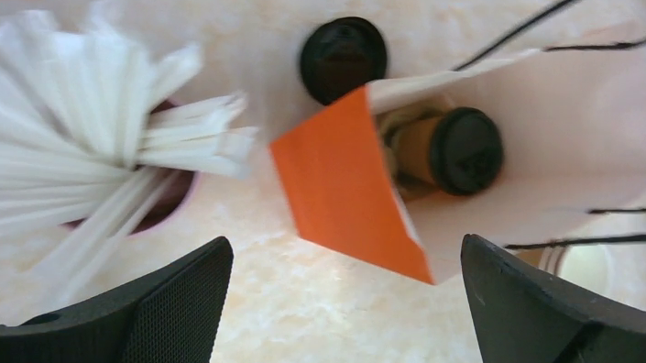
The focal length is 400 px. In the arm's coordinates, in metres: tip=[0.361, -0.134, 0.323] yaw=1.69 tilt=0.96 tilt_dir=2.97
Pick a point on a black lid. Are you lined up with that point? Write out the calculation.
Black lid: at (344, 56)
Spot straight below the gripper: (242, 218)
Offset right in the image ≈ 0.098 m
Offset up in the image ≈ 0.175 m
Image right, in the arm's axes = (cos(yaw), sin(yaw)) = (cos(1.69), sin(1.69)) = (-0.119, 0.993)
Image up, in the arm's axes = (-sin(yaw), cos(yaw)) = (-0.993, -0.119)
Move = offset right × image right + offset up × image up = 0.098 × (-0.119, 0.993) + 0.175 × (-0.993, -0.119) = (-0.185, 0.076) m
Goal = tip + move = (0.361, -0.134) + (-0.185, 0.076) = (0.176, -0.058) m
Distance to move = √((-0.185)² + 0.076²) = 0.200 m
Lined up (within 0.02 m)? 0.200 ≥ 0.02, so no
